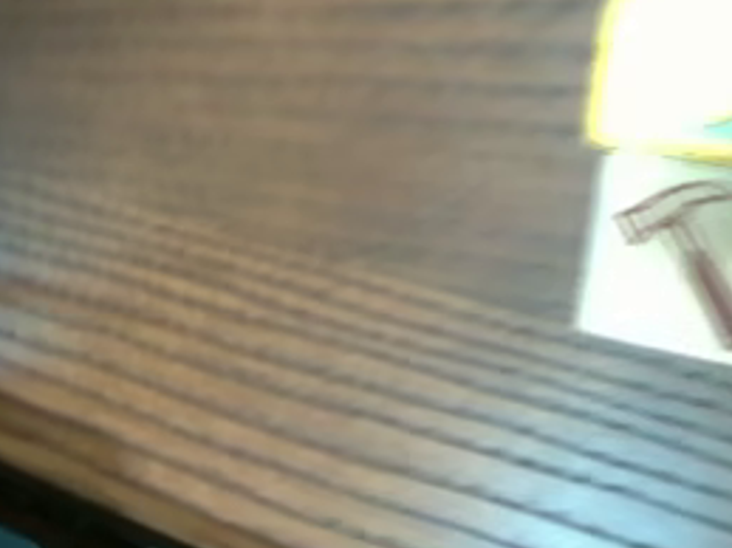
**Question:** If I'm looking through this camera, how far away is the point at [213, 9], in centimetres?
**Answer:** 20.9 centimetres

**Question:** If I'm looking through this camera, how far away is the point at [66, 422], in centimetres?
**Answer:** 25.6 centimetres

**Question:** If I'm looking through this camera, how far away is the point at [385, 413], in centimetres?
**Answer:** 20.7 centimetres

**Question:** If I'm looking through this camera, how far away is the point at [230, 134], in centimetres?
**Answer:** 21.3 centimetres

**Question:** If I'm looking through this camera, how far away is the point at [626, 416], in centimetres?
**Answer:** 18.0 centimetres

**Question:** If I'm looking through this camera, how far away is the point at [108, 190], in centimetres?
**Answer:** 23.4 centimetres

